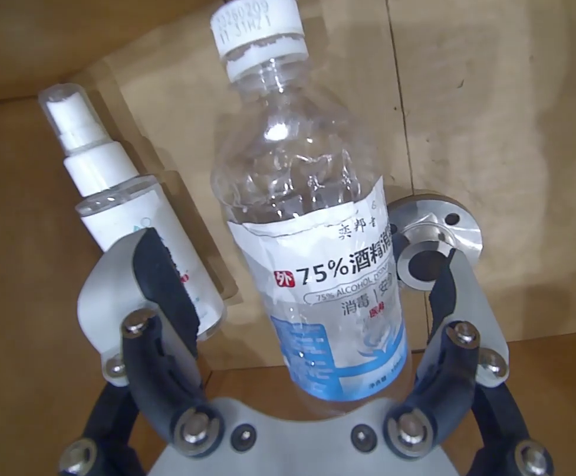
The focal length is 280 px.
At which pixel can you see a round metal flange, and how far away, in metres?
[441,219], 0.148 metres

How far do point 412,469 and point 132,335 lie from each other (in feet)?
0.241

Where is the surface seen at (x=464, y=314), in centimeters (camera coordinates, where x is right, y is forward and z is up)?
(5.6, 8.5, -2.4)

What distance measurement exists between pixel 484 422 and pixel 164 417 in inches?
3.24

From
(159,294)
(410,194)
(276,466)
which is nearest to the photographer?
(276,466)

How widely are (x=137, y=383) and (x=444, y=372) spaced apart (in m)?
0.078

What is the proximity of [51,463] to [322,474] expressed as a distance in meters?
0.212

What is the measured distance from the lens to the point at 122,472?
68 millimetres

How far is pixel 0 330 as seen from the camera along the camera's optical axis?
15.5 centimetres

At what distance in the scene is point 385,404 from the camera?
0.062m

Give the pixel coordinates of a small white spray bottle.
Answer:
(118, 183)

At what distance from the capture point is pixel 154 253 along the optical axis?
10.1 centimetres

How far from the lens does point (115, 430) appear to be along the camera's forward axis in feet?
0.239

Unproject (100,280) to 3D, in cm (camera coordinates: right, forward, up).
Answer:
(-5.8, 8.8, -1.3)

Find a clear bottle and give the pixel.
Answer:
(300,191)

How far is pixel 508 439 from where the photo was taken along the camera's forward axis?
0.204 feet

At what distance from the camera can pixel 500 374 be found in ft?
0.233

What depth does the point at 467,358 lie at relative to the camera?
72 mm

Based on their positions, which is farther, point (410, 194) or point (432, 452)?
point (410, 194)
